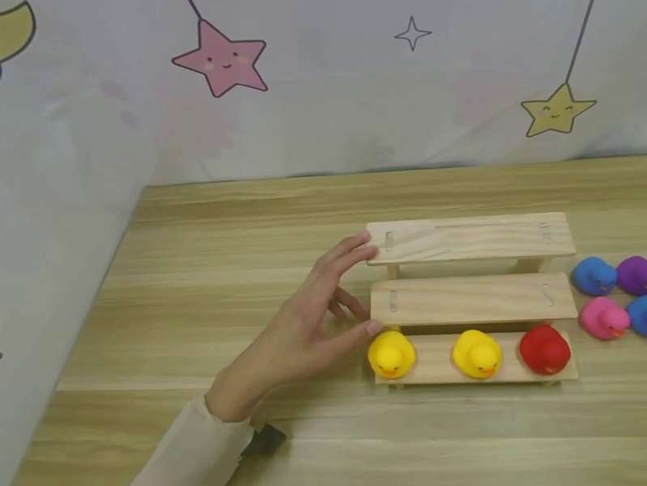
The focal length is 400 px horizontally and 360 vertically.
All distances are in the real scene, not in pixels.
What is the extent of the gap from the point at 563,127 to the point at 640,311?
0.911 ft

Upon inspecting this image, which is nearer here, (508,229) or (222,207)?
(508,229)

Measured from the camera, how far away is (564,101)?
45.9 cm

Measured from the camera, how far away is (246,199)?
63.6cm

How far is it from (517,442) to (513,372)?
7.8cm

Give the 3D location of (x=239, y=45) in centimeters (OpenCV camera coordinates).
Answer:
(-9.2, -24.5, 47.4)

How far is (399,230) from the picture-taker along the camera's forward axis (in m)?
0.396

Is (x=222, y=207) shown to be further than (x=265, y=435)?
Yes

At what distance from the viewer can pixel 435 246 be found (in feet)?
1.233

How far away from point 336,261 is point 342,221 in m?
0.200

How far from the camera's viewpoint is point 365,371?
0.441 metres

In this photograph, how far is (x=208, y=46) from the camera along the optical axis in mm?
474

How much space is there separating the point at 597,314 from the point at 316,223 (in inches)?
14.84

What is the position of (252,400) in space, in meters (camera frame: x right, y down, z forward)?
(-0.062, 0.154, 0.355)

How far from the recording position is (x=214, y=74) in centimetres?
50.4

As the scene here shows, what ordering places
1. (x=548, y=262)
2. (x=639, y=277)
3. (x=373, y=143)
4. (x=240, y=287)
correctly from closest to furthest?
1. (x=548, y=262)
2. (x=639, y=277)
3. (x=240, y=287)
4. (x=373, y=143)

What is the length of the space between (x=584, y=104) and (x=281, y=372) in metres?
0.492

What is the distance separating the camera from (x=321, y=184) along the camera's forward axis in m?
0.629

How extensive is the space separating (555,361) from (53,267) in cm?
59.7

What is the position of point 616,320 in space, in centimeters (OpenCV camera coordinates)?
(30.3, 8.9, 36.9)

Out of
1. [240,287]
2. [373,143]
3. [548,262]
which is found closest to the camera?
[548,262]

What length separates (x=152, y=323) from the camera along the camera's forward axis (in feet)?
1.776

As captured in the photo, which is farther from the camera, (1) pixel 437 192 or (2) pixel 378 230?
(1) pixel 437 192
